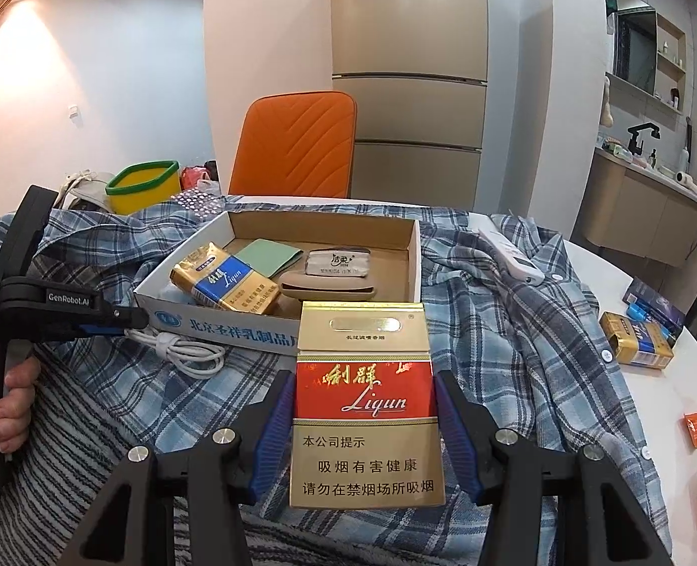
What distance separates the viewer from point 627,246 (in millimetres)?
987

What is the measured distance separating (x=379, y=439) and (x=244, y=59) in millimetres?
1870

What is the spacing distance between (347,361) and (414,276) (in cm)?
14.6

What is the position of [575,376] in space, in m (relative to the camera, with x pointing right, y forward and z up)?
(0.165, 0.171, -0.067)

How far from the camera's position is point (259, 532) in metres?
0.11

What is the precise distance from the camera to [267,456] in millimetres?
78

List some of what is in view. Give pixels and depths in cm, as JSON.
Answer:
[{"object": "red cigarette pack", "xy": [365, 405], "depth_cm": 10.9}]

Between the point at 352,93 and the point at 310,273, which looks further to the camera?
the point at 352,93

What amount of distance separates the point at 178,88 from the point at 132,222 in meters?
3.11

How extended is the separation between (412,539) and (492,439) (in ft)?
0.32

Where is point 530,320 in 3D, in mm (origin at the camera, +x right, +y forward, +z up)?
(153, 226, -31)

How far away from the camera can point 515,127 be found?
1198mm

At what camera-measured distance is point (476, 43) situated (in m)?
0.70

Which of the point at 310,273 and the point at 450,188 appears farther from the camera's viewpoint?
the point at 450,188

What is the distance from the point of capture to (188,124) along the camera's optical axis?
2654 mm

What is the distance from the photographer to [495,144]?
134.6 centimetres

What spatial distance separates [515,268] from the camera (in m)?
0.26

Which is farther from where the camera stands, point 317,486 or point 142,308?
point 142,308
